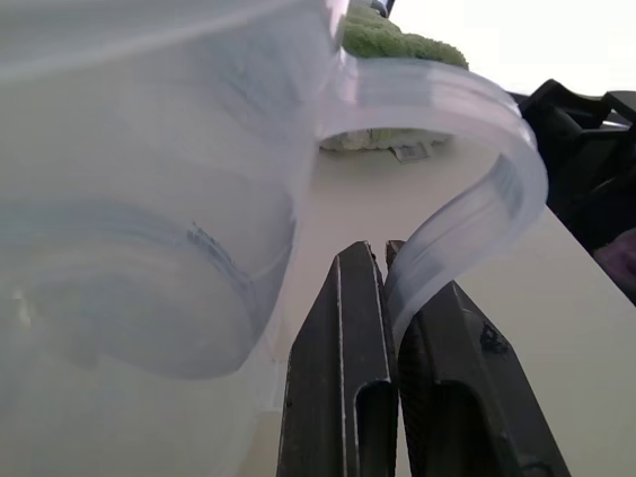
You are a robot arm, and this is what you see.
Distance of the spot at pixel [430, 475] from the lens? Tell me briefly.
Answer: The camera is separated from the spot at pixel [430, 475] by 6.4 cm.
Find the distance between the spot at pixel [529, 219] and the camera. Tell me briefly.
Answer: The distance between the lens and the spot at pixel [529, 219] is 7.0 cm.
Can you tell how far the spot at pixel [412, 299] is from the camera? Tell me briefly.
Answer: From the lens, the spot at pixel [412, 299] is about 7.0 cm away.
Work out how far the spot at pixel [409, 359] is from the camera's viewpoint. Tell me briefly.
Answer: The spot at pixel [409, 359] has a depth from the camera of 6.6 cm.
